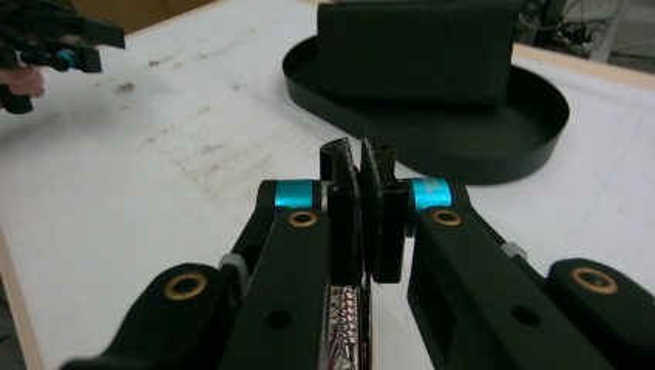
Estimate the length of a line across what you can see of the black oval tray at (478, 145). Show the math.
Actual size ~ 25.2 cm
Edge pixels: (291, 95), (558, 134)
Size in the image = sqrt((558 - 291)**2 + (134 - 95)**2) = 270 px
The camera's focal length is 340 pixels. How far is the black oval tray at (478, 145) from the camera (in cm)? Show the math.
Distance = focal length * actual size / size in the image = 340 * 25.2 / 270 = 31.7 cm
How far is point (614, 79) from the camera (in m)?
0.363
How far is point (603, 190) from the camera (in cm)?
24.6
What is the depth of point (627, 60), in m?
1.575
